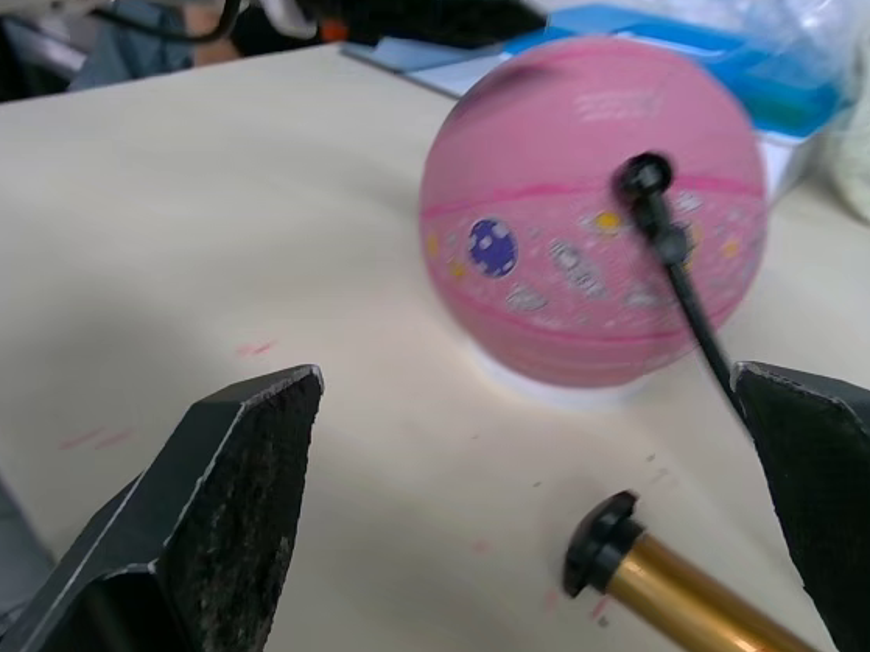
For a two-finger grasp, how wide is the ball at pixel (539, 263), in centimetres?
approx. 15.1 centimetres
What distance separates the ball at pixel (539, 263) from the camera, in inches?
approx. 9.5 inches
